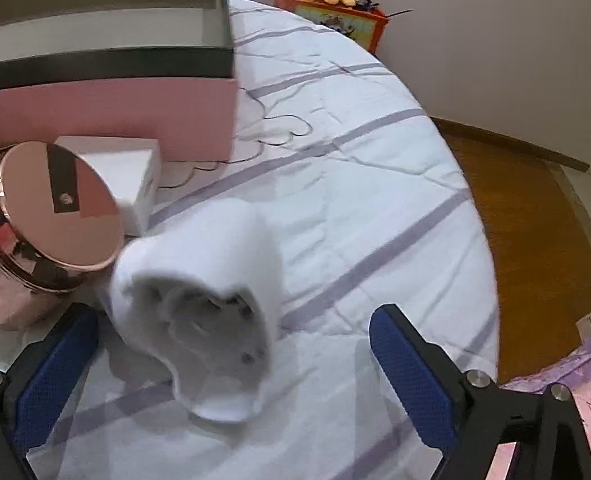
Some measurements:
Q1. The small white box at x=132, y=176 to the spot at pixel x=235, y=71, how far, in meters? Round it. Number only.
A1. 0.06

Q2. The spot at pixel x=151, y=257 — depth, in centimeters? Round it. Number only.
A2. 8

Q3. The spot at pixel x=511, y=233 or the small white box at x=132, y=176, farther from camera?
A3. spot at pixel x=511, y=233

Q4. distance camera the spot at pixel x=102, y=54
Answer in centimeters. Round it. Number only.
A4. 10

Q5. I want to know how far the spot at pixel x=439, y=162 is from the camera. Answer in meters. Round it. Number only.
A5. 0.20

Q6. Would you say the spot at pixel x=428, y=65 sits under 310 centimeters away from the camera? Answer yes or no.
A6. Yes.

